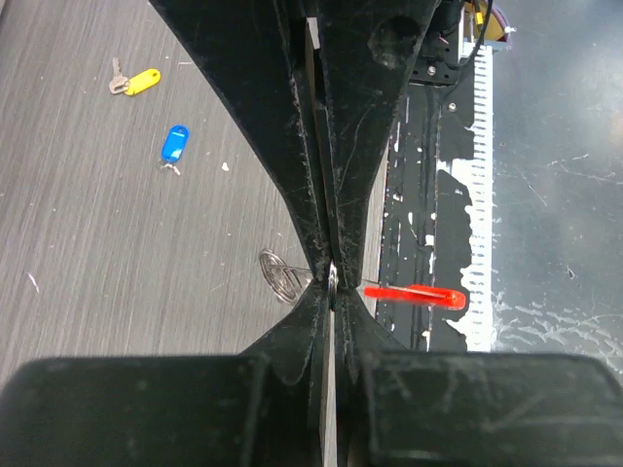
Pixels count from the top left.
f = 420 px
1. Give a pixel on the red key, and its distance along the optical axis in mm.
I can't spot any red key.
